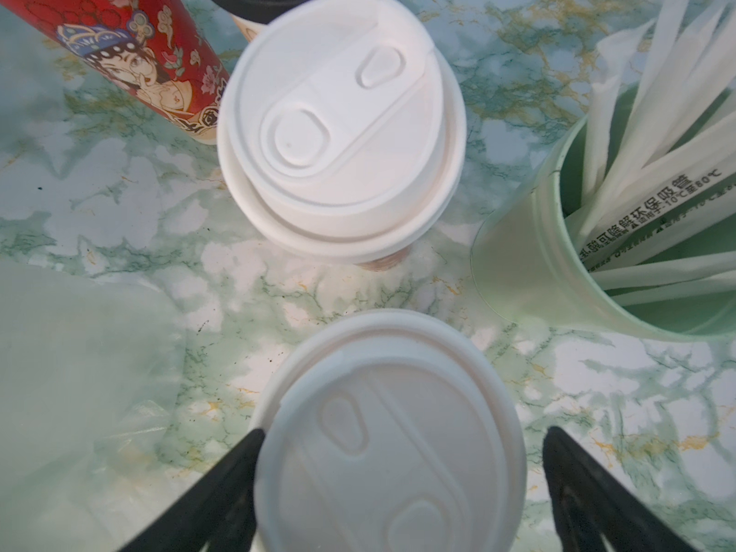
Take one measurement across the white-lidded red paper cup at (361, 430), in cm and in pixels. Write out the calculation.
Physical size ≈ 7.4 cm
Edge pixels: (264, 430), (521, 430)
Size in the image = 521 - 264 = 257 px
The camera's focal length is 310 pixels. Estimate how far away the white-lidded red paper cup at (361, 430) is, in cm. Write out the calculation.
Depth = focal length * physical size / size in the image = 310 * 7.4 / 257 = 8.9 cm
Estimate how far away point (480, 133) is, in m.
0.291
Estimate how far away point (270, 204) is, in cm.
10.4
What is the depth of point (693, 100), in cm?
13.2
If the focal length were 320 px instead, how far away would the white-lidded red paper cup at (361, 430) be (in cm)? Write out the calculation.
Depth = focal length * physical size / size in the image = 320 * 7.4 / 257 = 9.2 cm
